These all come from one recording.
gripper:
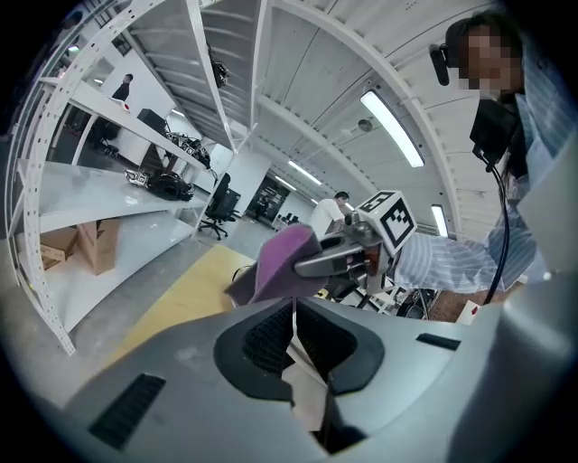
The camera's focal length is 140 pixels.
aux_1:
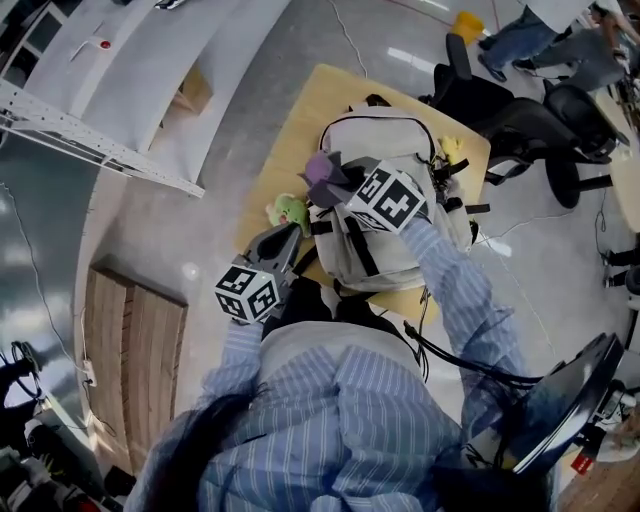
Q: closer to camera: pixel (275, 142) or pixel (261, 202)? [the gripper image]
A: pixel (275, 142)
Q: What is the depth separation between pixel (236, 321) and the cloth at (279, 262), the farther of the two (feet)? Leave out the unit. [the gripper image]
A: 0.4
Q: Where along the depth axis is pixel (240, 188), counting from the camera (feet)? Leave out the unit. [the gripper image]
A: 16.7
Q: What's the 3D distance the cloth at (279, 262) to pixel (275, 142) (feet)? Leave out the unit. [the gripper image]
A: 15.5
